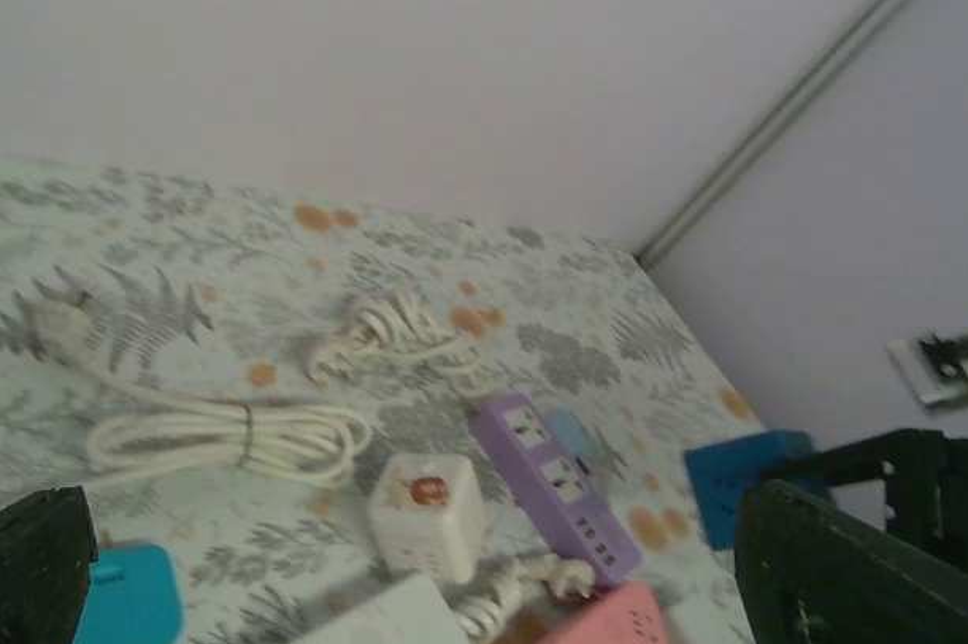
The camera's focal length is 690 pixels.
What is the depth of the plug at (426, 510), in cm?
40.5
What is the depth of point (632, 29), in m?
0.670
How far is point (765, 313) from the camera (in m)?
0.850
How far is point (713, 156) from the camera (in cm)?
88.2
